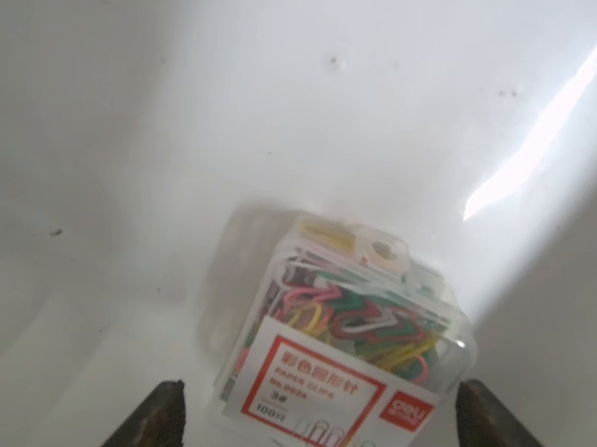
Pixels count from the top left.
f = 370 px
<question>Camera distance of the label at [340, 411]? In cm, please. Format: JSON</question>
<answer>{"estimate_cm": 9.6}</answer>
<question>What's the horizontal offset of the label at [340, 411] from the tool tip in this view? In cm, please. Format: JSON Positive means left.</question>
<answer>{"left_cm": -0.5}</answer>
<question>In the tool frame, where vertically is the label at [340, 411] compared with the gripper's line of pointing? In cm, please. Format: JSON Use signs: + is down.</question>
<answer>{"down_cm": 0.3}</answer>
